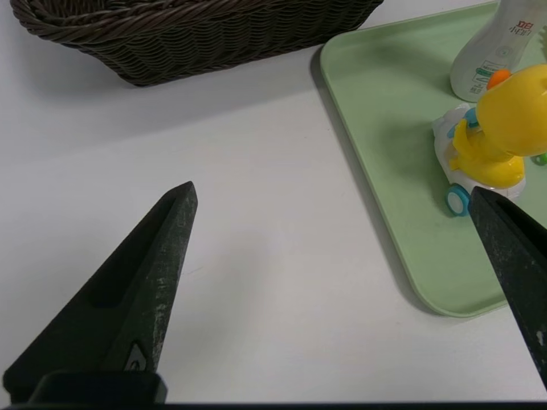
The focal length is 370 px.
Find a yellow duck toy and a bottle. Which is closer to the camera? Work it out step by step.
Yellow duck toy: pixel (533, 104), depth ≈ 19.9 cm
Bottle: pixel (489, 54), depth ≈ 28.3 cm
Compare the depths: 19.9 < 28.3
Answer: yellow duck toy
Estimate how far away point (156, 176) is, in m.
0.30
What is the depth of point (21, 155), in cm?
30.2
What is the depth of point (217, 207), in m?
0.29
